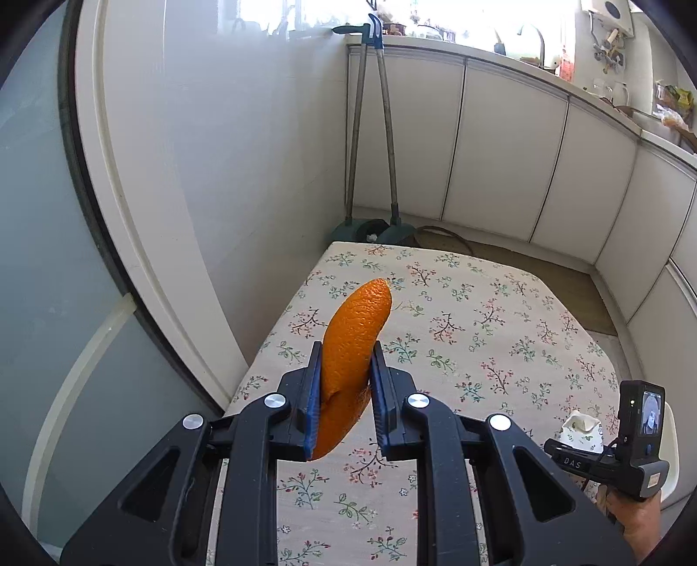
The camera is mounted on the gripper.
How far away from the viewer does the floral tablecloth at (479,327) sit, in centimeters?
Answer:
It's roughly 37.1 cm from the lens.
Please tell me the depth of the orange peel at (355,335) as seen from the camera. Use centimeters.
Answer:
Depth: 10.6 cm.
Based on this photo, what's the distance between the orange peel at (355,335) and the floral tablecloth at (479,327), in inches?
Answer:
13.1 in or so.
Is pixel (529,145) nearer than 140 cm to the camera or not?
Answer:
yes
